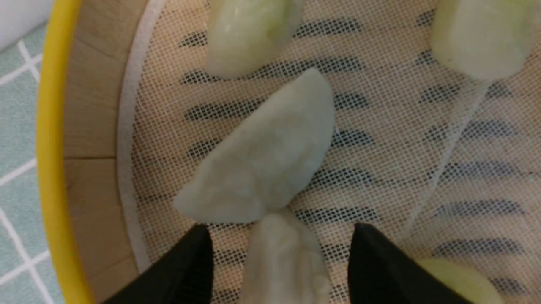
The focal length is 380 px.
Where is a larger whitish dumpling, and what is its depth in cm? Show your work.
Pixel: (254, 172)
Edge pixels: (236, 128), (297, 193)
Size in the image = sqrt((297 - 236)^2 + (193 - 128)^2) = 89 px
Actual size: about 2.9 cm
Depth = focal length * actual size / size in the image = 380 * 2.9 / 89 = 12.4 cm
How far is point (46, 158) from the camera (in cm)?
10.1
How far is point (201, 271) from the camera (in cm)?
10.3
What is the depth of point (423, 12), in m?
0.129
